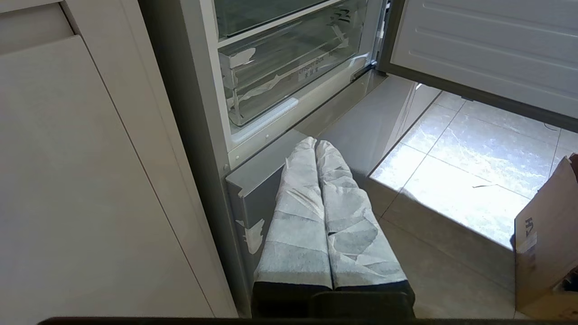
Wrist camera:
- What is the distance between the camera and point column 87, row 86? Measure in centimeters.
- approx. 33 centimeters
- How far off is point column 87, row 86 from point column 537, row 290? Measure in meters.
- approx. 1.37 meters
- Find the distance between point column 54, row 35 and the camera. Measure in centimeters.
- approx. 28 centimeters
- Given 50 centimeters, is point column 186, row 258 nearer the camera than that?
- no
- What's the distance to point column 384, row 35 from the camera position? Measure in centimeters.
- approx. 73 centimeters
